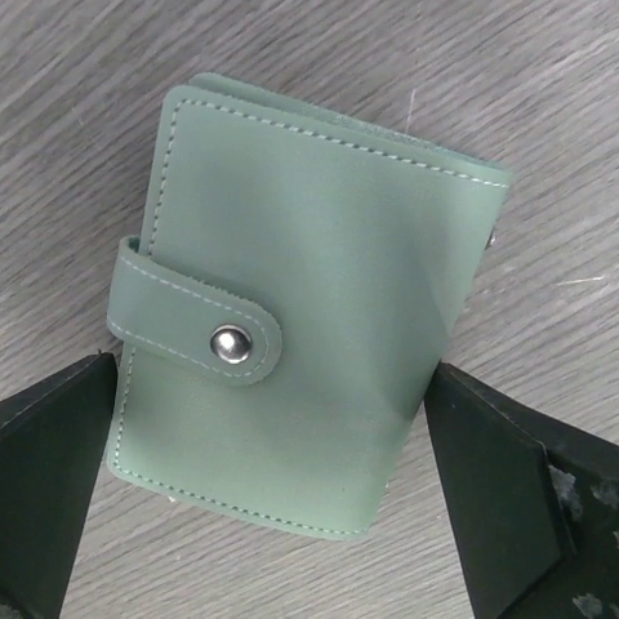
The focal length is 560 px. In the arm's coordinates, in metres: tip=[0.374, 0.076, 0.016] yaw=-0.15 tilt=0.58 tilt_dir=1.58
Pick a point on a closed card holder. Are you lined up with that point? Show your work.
Closed card holder: at (306, 311)
Spot straight below the gripper: (263, 374)
Offset right in the image ~ 0.012 m
Offset up in the image ~ 0.022 m
Image right, in the arm's axes = (cos(yaw), sin(yaw)) = (cos(-0.15), sin(-0.15)) = (0.989, -0.149)
Image up, in the arm's axes = (-sin(yaw), cos(yaw)) = (0.149, 0.989)
Move = offset right * image right + offset up * image up = 0.012 * (0.989, -0.149) + 0.022 * (0.149, 0.989) = (0.015, 0.020) m
Goal = tip + move = (0.374, 0.076) + (0.015, 0.020) = (0.389, 0.096) m
Length of the move = sqrt(0.015**2 + 0.020**2) = 0.025 m
Lined up (within 0.02 m)? 0.025 >= 0.02, so no
